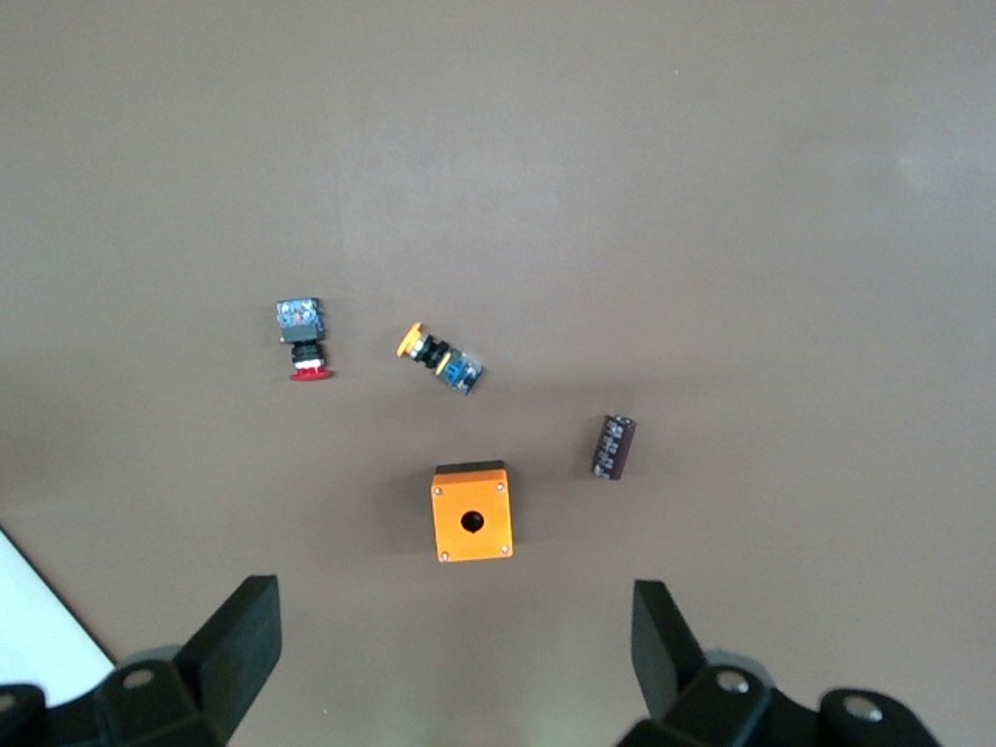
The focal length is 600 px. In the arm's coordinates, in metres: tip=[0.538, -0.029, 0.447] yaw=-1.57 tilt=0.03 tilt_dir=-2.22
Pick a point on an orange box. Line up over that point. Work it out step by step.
Orange box: at (472, 506)
Going straight down, the gripper lands at: (475, 379)
Error right in the picture ≈ -0.004 m
Error up in the picture ≈ -0.117 m
Picture right, in the arm's axes = (cos(yaw), sin(yaw)) = (cos(-1.57), sin(-1.57)) = (0.001, -1.000)
Picture up, in the arm's axes = (-sin(yaw), cos(yaw)) = (1.000, 0.001)
Move = error right × picture right + error up × picture up = -0.004 × (0.001, -1.000) + (-0.117) × (1.000, 0.001) = (-0.117, 0.004) m
Target = tip + move = (0.538, -0.029) + (-0.117, 0.004) = (0.421, -0.025) m
Length of the move = √((-0.117)² + 0.004²) = 0.117 m
Already lined up (within 0.02 m)? 0.117 ≥ 0.02, so no
